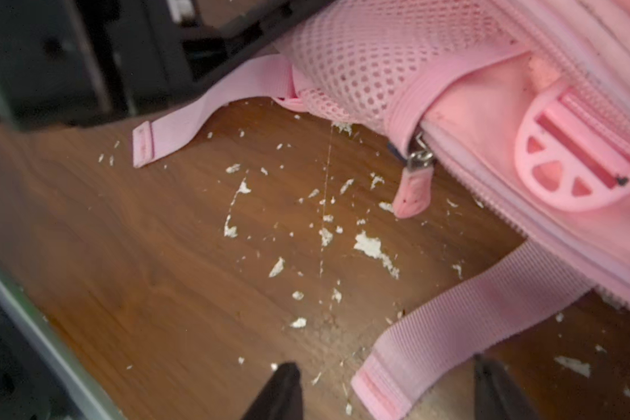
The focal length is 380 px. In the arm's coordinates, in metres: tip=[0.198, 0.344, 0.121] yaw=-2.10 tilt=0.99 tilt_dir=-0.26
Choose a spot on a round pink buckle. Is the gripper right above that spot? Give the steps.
Round pink buckle: at (578, 155)
Where the gripper would land: (440, 379)
Error right in the picture ≈ 0.060 m
Error up in the picture ≈ 0.055 m
Picture right, in the arm's axes = (cos(yaw), sin(yaw)) = (cos(-2.10), sin(-2.10)) = (-0.505, -0.863)
Picture up, in the arm's axes = (-sin(yaw), cos(yaw)) = (0.863, -0.505)
Move = error right × picture right + error up × picture up = 0.060 × (-0.505, -0.863) + 0.055 × (0.863, -0.505) = (0.017, -0.080) m
New position = tip + move = (0.198, 0.344) + (0.017, -0.080) = (0.215, 0.264) m
Length of the move = √(0.017² + (-0.080)²) = 0.082 m
Lined up (within 0.02 m)? 0.082 ≥ 0.02, so no
